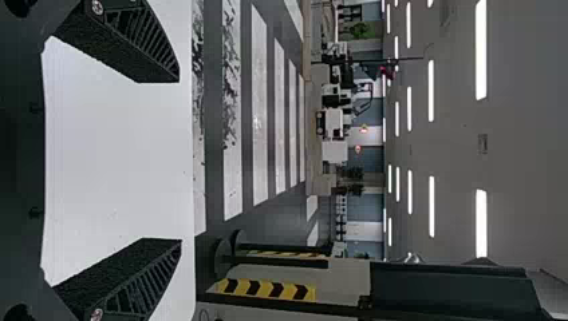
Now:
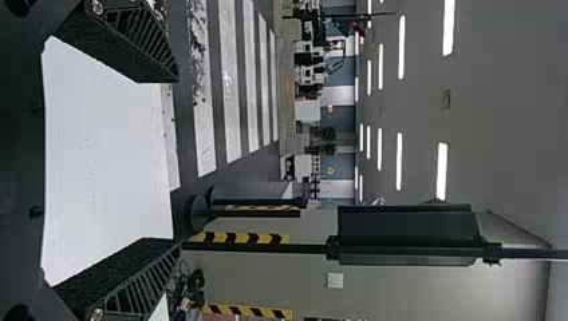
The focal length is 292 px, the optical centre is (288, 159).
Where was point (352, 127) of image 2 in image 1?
[380, 168]
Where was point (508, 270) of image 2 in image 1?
out of view
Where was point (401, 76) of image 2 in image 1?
[431, 119]
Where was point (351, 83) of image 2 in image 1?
[379, 124]
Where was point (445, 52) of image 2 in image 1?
[478, 96]
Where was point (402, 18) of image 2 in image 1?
[431, 62]
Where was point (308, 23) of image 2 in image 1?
[336, 67]
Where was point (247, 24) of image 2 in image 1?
[277, 70]
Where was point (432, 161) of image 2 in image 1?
[469, 208]
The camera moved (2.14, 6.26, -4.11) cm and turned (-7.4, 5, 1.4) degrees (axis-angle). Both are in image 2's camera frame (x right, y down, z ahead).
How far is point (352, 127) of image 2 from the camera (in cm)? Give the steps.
Same point in image 1: (380, 168)
Lens distortion: small
Corrected for the turn = (380, 168) rotated by (7.4, -5, -1.4) degrees = (353, 128)
Shift in x = 353 - 352 = 1 px, too small to triangulate
Depth by eye ≈ 1341.9 cm
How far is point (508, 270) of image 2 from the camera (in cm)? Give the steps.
Same point in image 1: out of view, so can't triangulate
Depth by eye ≈ 218.2 cm
